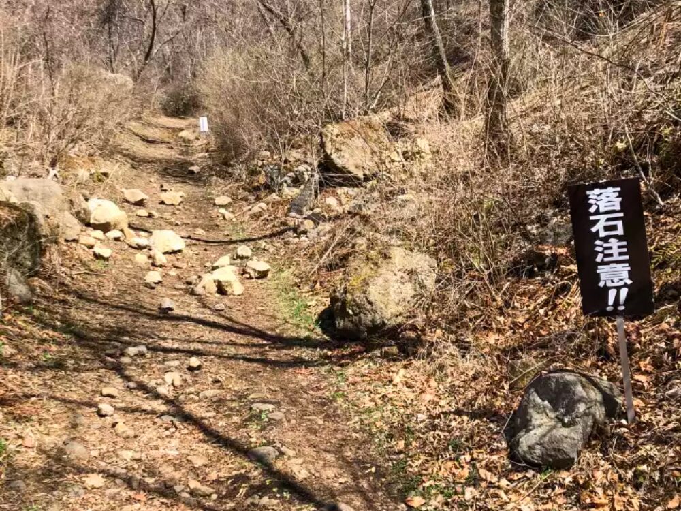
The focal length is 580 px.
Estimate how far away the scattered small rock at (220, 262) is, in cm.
803.9
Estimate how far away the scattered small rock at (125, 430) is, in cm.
420.5
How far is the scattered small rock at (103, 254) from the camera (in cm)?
752.3
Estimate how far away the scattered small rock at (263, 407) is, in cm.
477.3
